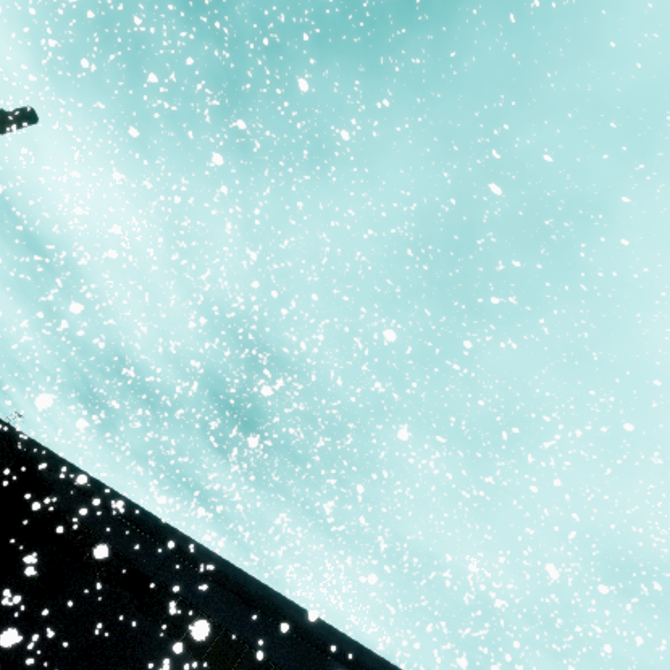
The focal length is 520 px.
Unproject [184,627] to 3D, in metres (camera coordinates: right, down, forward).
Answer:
(-6.64, 12.94, 25.20)

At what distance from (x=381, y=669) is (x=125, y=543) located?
15207mm

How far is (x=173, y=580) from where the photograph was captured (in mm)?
27009

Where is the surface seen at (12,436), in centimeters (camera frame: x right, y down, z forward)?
(-2252, 680, 3838)

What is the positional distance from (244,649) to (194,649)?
7.52ft

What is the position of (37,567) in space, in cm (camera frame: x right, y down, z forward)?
(-1546, 1192, 2937)

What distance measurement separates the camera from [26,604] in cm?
2777

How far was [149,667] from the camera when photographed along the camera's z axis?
2329 cm

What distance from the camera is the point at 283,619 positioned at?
24.1 meters

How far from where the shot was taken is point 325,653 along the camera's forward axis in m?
22.7

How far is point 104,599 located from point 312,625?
1074 centimetres

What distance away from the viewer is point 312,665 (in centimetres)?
2259

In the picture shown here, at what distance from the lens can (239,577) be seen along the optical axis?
26128mm

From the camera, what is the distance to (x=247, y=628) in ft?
79.9

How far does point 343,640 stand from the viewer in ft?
75.0
